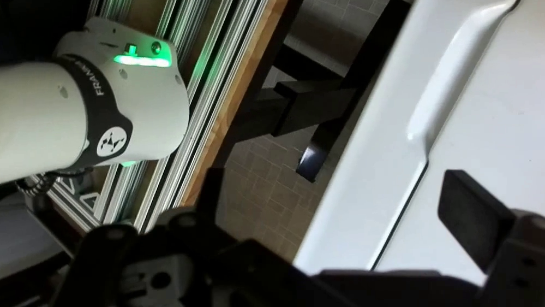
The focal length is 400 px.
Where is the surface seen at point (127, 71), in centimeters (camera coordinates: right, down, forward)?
(-16.5, -9.3, 44.4)

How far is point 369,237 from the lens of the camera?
455 mm

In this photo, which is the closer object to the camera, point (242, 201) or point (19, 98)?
point (19, 98)

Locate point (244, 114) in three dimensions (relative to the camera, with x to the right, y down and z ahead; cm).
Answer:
(-4.3, -5.8, 59.2)

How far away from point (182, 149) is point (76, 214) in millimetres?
258

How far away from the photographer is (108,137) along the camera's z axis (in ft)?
1.369

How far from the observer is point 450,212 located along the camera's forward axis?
15.6cm

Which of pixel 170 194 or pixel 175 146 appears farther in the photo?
pixel 170 194

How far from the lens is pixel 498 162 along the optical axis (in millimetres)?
381

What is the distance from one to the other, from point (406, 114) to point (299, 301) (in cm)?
36.8

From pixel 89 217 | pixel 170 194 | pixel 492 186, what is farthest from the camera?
pixel 89 217

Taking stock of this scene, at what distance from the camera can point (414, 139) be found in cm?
41.6

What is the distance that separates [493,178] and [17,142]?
43.3 cm

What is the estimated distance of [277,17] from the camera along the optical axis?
0.496 metres

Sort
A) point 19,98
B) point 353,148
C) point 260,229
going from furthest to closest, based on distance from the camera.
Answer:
point 260,229, point 353,148, point 19,98

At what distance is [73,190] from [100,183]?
59 mm

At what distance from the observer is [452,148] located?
39.9 cm

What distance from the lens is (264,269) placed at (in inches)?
3.51

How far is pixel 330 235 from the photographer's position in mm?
474

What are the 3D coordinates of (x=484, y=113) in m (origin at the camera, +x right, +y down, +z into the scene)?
(0.197, -0.037, 0.381)

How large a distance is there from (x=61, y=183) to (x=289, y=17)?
18.01 inches

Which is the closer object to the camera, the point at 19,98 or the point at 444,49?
the point at 19,98

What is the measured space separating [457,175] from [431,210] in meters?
0.285
